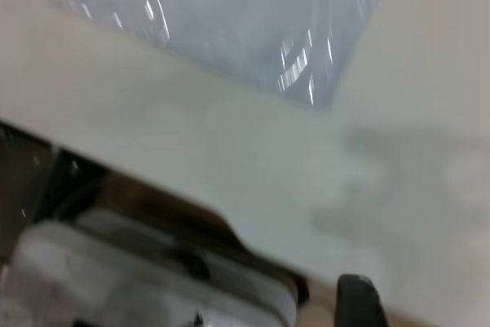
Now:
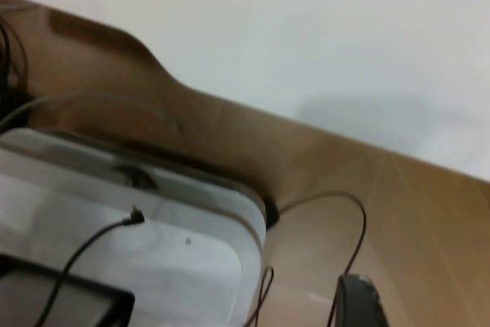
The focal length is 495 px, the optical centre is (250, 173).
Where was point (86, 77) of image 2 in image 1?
hidden
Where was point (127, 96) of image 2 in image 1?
hidden
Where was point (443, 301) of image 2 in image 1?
out of view
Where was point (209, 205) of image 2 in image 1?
[251, 295]
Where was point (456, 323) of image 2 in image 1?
out of view
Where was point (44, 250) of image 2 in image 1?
[114, 324]
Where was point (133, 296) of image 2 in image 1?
out of view
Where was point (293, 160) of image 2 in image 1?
hidden
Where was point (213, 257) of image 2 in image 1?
out of view
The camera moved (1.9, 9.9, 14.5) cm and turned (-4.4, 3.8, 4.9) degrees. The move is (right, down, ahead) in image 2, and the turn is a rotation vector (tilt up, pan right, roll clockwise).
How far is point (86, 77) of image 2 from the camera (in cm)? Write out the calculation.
Same point in image 1: hidden, so can't triangulate
Estimated depth ≈ 112.7 cm
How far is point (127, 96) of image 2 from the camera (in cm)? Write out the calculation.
Same point in image 1: hidden, so can't triangulate
Estimated depth ≈ 112.8 cm
